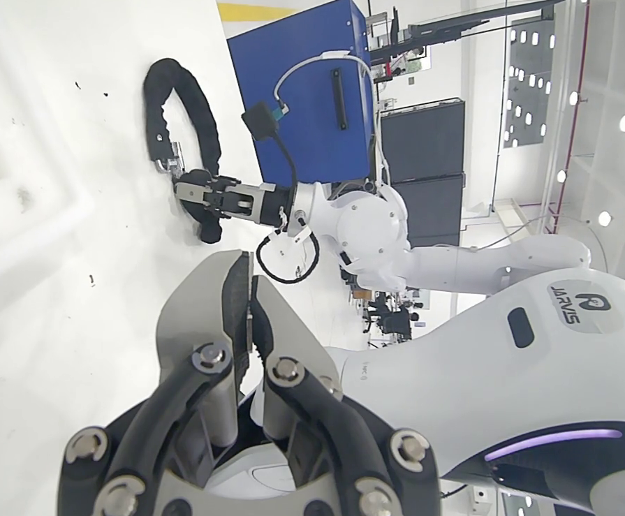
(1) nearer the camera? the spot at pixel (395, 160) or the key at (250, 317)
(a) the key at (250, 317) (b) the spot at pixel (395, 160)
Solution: a
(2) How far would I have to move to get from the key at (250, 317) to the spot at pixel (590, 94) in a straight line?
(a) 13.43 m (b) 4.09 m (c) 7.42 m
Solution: c
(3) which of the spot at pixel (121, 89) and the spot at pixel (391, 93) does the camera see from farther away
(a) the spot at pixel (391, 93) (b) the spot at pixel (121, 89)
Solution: a
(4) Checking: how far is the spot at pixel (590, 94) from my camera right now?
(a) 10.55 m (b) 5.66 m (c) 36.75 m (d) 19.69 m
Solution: b
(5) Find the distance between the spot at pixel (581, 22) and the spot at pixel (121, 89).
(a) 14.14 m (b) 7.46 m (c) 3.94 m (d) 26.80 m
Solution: b
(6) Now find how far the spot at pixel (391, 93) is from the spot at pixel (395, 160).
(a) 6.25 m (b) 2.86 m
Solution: b
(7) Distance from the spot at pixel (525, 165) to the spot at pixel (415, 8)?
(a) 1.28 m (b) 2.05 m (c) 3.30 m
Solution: c
